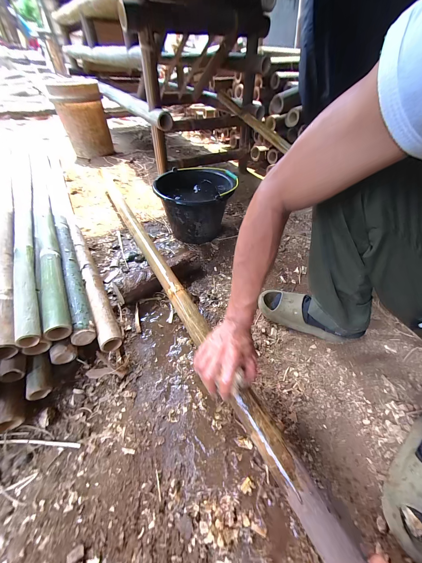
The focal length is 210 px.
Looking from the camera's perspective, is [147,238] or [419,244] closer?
[419,244]

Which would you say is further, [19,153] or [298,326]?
[19,153]

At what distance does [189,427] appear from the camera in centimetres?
41.3

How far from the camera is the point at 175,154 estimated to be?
1465mm

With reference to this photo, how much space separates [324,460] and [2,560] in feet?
1.691

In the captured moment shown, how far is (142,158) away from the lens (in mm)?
1358

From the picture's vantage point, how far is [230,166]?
52.59 inches

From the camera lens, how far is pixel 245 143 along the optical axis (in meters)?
1.222

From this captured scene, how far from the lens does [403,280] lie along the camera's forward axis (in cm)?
32.5

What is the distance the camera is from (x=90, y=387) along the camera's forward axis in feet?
1.474

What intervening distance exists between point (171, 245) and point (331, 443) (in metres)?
0.714

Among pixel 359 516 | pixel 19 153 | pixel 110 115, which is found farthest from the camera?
pixel 110 115

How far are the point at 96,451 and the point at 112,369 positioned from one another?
14.2cm

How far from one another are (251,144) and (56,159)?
1.195 metres

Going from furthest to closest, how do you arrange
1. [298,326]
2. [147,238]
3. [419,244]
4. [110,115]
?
1. [110,115]
2. [147,238]
3. [298,326]
4. [419,244]

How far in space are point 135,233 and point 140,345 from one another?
363 mm

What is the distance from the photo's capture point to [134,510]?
341mm

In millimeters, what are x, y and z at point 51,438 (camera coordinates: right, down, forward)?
(-298, 294, 390)

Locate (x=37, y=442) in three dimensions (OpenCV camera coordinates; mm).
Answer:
(-317, 294, 381)

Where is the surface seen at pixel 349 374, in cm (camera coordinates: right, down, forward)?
(32.9, 22.0, 49.3)

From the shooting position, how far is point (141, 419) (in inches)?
16.45

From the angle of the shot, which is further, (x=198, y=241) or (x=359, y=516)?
(x=198, y=241)

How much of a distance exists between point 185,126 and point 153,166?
1.178ft
